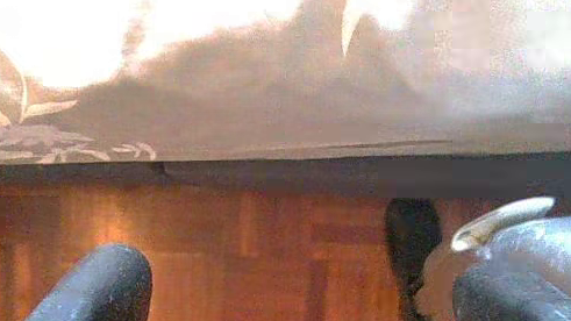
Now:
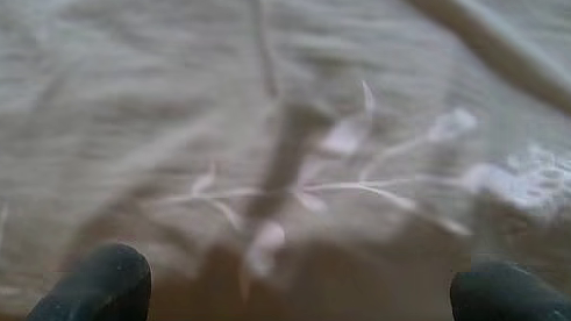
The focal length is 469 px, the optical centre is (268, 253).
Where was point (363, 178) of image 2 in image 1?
out of view
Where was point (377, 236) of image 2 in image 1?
out of view
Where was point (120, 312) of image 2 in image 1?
on the gripper
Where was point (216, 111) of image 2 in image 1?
out of view
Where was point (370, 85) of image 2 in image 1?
out of view
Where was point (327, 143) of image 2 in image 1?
out of view
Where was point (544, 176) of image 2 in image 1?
out of view
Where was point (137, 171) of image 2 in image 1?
out of view
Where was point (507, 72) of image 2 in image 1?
out of view
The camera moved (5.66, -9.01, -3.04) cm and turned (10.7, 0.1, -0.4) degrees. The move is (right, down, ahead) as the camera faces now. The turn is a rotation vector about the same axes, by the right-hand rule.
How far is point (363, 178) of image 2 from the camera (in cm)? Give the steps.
In image 1: out of view, so can't triangulate
Depth by eye ≈ 24.9 cm
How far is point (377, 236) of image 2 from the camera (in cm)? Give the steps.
In image 1: out of view, so can't triangulate
Depth by eye ≈ 24.6 cm
